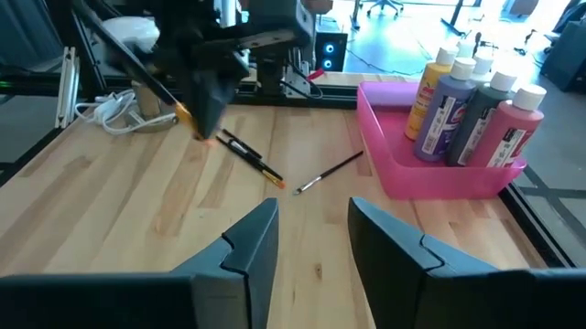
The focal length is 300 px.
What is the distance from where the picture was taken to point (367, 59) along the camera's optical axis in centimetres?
296.0

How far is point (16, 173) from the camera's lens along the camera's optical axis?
1.441ft

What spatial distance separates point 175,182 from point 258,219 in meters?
0.388

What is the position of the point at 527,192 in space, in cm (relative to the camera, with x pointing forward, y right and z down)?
(163.2, 131.2, 17.1)

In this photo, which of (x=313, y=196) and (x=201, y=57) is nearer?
(x=201, y=57)

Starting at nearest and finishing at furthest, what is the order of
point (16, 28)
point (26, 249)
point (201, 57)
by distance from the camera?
1. point (201, 57)
2. point (26, 249)
3. point (16, 28)

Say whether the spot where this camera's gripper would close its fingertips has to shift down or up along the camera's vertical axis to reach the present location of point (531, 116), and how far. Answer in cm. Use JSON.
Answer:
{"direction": "up", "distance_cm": 7.2}

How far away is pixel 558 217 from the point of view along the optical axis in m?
1.492

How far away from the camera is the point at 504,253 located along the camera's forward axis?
36.2 centimetres

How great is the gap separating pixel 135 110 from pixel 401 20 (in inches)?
171.28

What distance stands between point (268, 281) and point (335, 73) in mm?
708

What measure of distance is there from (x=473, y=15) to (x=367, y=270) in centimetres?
463.6

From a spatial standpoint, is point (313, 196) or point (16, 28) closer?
point (313, 196)

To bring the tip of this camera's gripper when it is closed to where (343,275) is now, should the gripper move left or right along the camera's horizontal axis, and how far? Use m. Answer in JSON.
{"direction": "right", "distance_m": 0.049}

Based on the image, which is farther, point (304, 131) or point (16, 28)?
point (16, 28)

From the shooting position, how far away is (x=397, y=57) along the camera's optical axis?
304.2 centimetres

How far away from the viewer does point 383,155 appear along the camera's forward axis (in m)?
0.431

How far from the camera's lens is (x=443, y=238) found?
37.7cm

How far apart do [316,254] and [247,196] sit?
5.05 inches

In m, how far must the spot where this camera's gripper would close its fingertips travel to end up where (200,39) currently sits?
0.199

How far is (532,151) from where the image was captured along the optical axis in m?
1.926

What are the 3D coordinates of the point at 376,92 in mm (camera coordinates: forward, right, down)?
(581, 167, -135)

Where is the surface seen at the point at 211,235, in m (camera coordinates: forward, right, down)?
(0.370, -0.100, 0.092)

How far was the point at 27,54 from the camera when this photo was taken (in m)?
2.592

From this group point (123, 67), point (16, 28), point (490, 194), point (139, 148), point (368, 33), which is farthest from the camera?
point (368, 33)

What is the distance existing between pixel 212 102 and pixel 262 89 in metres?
0.374

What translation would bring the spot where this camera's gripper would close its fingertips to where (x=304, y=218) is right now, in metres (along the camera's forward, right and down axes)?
(0.286, 0.007, 0.057)
